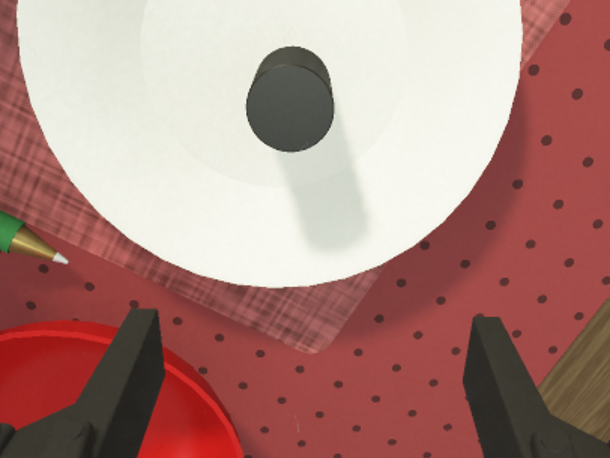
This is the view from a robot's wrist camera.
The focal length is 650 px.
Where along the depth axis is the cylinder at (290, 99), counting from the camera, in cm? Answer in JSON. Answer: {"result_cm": 24.9}
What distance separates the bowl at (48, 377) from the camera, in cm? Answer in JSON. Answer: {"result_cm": 35.6}
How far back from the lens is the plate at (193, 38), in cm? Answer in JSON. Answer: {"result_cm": 28.4}
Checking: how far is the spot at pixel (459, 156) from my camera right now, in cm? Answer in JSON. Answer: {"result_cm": 28.9}
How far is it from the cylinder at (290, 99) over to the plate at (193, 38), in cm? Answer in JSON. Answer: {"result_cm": 6.4}
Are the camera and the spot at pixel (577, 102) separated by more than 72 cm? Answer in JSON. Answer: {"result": false}
